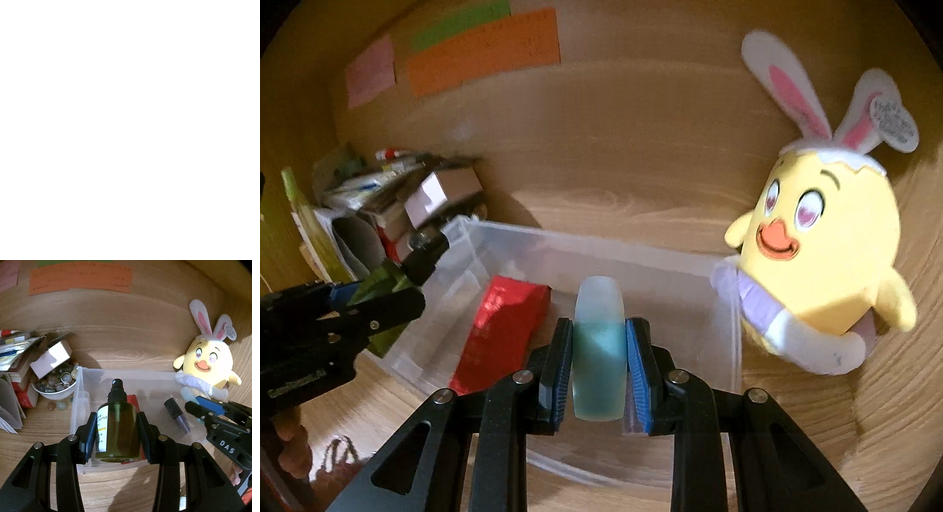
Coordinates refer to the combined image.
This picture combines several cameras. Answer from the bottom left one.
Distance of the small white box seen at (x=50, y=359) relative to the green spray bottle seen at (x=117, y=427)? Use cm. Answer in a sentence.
The real-world distance between the green spray bottle seen at (x=117, y=427) and the small white box seen at (x=50, y=359) is approximately 16.4 cm.
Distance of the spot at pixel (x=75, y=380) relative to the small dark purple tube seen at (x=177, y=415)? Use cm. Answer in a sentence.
The real-world distance between the small dark purple tube seen at (x=177, y=415) and the spot at pixel (x=75, y=380) is approximately 21.8 cm.
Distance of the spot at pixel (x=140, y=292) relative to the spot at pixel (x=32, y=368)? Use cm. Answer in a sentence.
The real-world distance between the spot at pixel (x=32, y=368) and the spot at pixel (x=140, y=292) is approximately 26.2 cm.
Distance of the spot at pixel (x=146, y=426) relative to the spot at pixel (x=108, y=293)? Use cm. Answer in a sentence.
The real-world distance between the spot at pixel (x=108, y=293) and the spot at pixel (x=146, y=426) is approximately 23.8 cm.
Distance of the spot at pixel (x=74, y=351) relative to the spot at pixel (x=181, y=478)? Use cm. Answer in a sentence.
The real-world distance between the spot at pixel (x=181, y=478) and the spot at pixel (x=74, y=351) is approximately 34.8 cm.
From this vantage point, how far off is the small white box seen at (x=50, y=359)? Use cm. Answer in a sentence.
The camera is separated from the small white box seen at (x=50, y=359) by 16.8 cm.
